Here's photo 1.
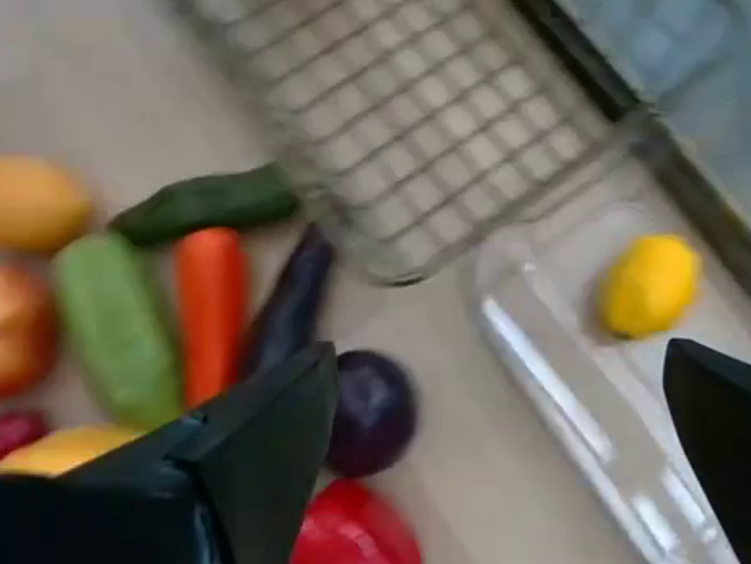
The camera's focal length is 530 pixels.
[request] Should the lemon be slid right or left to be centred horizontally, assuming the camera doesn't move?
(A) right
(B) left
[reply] (B)
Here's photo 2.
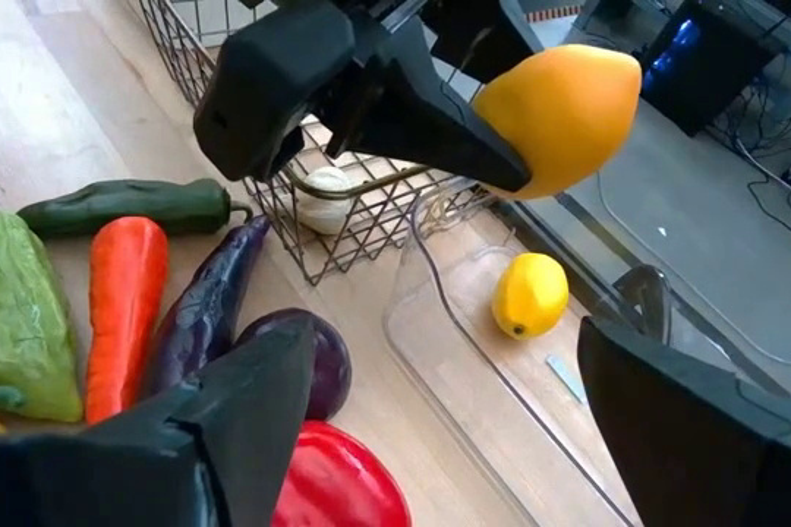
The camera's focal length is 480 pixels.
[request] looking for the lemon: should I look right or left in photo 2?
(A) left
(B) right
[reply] (B)
